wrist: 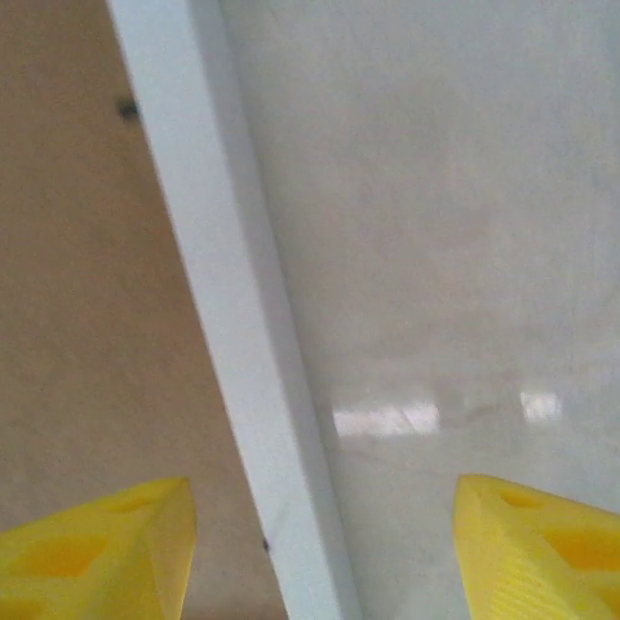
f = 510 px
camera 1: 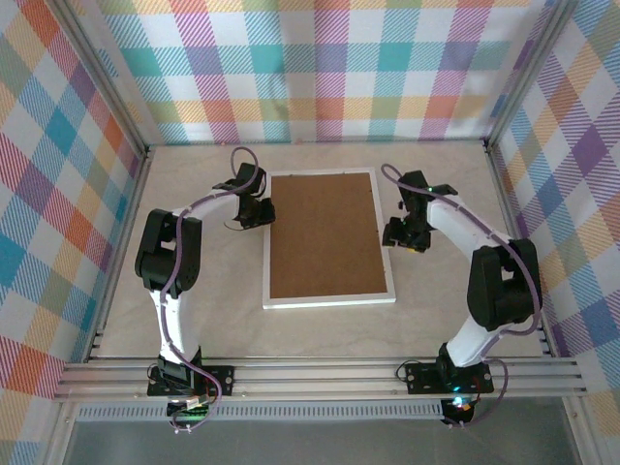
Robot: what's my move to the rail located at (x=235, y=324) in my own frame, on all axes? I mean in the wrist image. left 0.9 in, then up 0.2 in, then forward 2.4 in
